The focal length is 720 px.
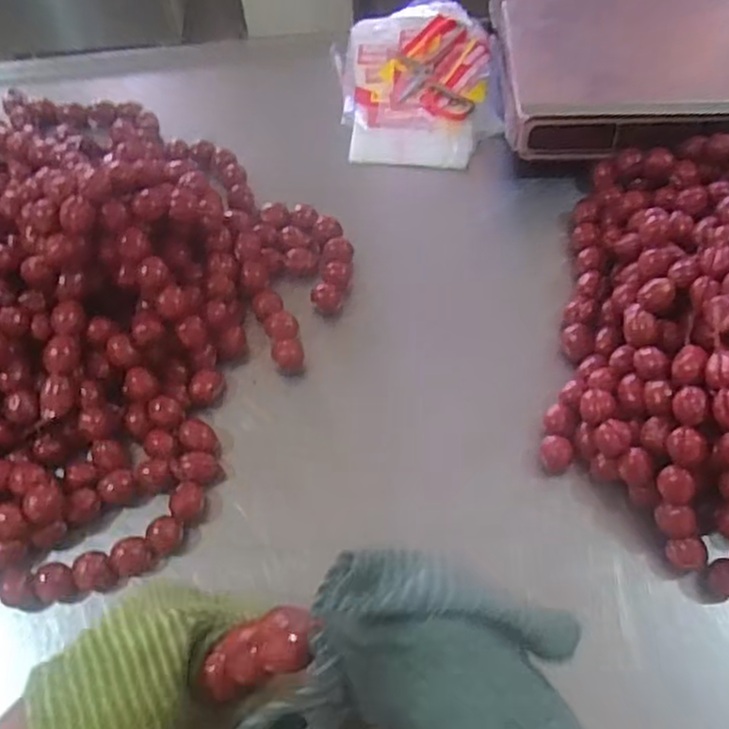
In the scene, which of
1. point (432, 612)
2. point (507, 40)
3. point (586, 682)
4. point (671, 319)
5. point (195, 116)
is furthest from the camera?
point (195, 116)

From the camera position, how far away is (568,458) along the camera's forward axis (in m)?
0.719

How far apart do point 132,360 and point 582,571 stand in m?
0.498

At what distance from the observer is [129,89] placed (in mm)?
1073

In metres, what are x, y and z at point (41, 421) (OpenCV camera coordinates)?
(-0.327, 0.058, 0.727)

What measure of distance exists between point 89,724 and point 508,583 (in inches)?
16.15

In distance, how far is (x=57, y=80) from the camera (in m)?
1.044

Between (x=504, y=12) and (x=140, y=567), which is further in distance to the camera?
(x=504, y=12)

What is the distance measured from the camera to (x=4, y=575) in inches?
26.95

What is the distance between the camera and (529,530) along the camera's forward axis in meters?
0.702

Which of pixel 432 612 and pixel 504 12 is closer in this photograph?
pixel 432 612

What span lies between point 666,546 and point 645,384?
0.156m

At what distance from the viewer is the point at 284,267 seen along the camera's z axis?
85.9 centimetres

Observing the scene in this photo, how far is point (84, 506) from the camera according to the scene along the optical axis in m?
0.717

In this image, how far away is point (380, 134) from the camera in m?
0.945

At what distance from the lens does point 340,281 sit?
0.851 m

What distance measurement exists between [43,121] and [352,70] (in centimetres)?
43.1

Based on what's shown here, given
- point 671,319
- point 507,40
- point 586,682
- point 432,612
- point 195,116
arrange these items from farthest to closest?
1. point 195,116
2. point 507,40
3. point 671,319
4. point 586,682
5. point 432,612

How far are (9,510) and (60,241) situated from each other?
274mm

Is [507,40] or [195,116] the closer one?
[507,40]

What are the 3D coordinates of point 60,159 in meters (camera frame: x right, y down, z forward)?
(-0.357, -0.241, 0.842)

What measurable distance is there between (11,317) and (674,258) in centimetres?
68.6

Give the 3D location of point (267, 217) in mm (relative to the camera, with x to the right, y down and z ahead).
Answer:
(-121, -182, 885)
